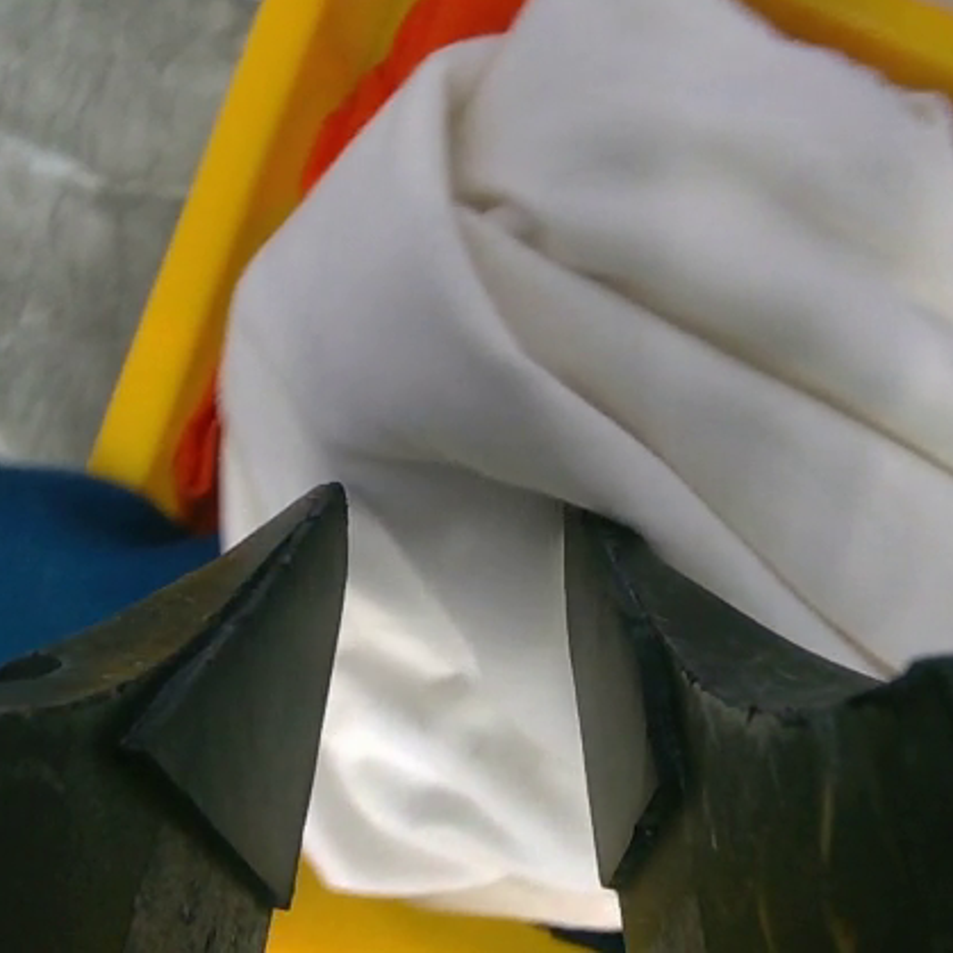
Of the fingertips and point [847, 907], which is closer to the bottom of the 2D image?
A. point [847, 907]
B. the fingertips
A
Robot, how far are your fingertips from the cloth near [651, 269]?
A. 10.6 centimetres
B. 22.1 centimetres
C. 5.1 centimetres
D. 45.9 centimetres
C
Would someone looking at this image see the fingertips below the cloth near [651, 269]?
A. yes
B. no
A
